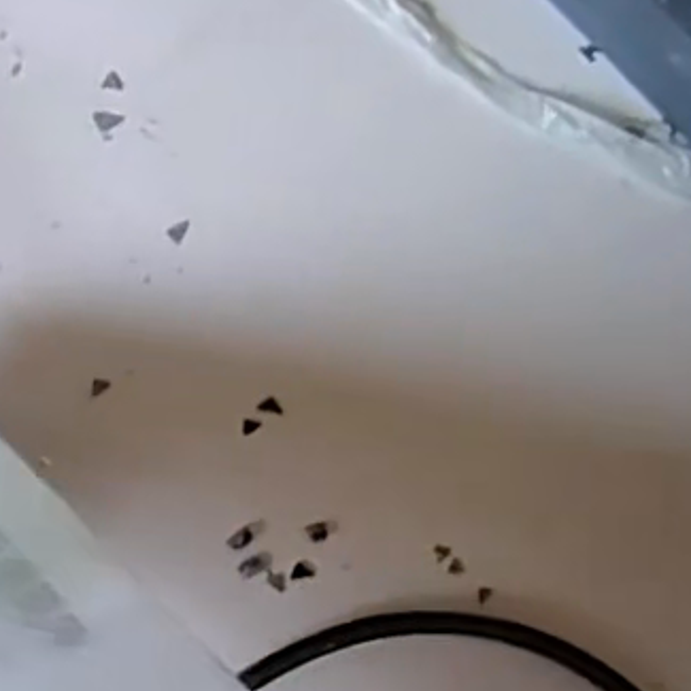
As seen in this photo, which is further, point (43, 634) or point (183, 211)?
point (183, 211)

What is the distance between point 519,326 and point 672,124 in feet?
0.33

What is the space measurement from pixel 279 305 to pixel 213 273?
2.7cm

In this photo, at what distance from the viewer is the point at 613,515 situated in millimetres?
469

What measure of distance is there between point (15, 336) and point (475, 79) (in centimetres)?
19.7

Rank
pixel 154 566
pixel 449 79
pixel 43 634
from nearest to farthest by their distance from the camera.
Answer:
pixel 43 634, pixel 154 566, pixel 449 79

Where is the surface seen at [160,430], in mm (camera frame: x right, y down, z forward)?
(-67, 31, 443)

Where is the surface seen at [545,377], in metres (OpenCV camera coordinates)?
(0.074, 0.012, 0.470)

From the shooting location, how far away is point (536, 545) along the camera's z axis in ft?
1.51

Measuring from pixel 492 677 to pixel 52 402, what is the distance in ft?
0.61

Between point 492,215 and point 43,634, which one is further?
point 492,215

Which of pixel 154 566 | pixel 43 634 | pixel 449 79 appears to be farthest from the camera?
pixel 449 79

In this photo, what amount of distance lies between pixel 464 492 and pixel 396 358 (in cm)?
5.5

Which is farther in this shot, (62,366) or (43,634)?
(62,366)

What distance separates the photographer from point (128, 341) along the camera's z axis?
0.44 m

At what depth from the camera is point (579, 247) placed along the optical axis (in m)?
0.47

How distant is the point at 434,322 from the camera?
0.46 meters

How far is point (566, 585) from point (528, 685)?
0.128 feet

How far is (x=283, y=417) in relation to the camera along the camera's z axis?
0.45 m

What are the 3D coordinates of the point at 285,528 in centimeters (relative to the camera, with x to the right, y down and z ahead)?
(-2.2, 6.6, 44.5)

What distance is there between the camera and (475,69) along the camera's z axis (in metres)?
0.48

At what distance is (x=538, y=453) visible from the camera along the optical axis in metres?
0.47

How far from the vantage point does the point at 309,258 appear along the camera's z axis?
18.03 inches
